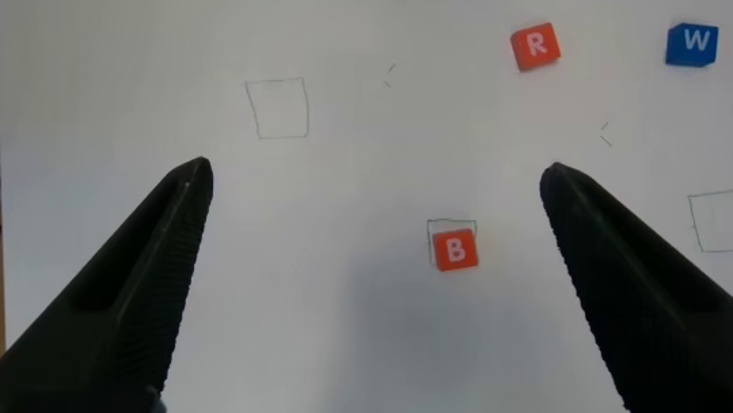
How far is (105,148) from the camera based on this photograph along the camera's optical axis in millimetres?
352

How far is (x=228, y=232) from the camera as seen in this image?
0.358 metres

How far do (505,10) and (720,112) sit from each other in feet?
0.639

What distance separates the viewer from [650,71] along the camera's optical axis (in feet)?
1.217

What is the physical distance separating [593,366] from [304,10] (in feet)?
1.232

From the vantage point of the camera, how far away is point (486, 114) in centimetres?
36.6

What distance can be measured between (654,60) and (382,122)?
23.2 cm

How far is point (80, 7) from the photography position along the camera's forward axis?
351 mm

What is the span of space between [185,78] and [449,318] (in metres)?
0.296

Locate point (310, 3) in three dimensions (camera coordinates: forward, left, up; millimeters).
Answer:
(360, 48, 171)

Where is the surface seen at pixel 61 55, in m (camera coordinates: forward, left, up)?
(0.350, 0.260, 0.129)

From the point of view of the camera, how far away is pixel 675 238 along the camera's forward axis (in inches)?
14.64

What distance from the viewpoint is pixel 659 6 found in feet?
1.219

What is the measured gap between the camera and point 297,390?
0.359 metres

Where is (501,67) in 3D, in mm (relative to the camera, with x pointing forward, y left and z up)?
(366, -111, 115)

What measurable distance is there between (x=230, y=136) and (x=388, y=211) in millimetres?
146

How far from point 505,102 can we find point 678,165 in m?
0.150

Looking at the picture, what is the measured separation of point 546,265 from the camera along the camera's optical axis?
367mm
